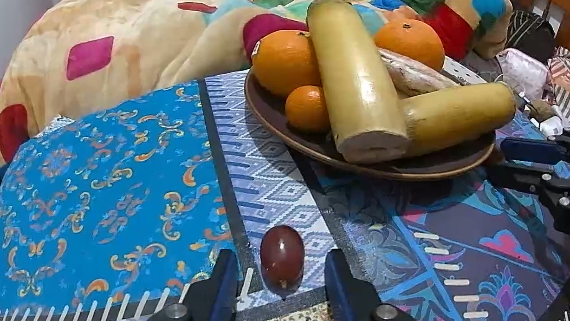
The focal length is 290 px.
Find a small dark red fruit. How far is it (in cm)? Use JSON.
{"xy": [282, 261], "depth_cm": 11.4}
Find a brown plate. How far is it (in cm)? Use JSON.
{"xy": [282, 125], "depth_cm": 16.7}
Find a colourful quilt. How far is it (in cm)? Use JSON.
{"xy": [171, 25], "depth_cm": 39.6}
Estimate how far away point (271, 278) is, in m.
0.12
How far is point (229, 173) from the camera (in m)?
0.16
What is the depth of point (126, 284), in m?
0.12
